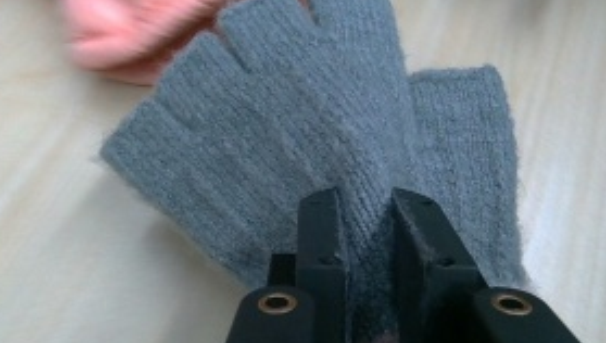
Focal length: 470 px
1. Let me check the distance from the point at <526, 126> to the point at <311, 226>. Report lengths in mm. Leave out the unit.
146
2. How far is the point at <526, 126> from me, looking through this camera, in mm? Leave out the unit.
197
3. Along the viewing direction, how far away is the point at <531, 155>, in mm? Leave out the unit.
190
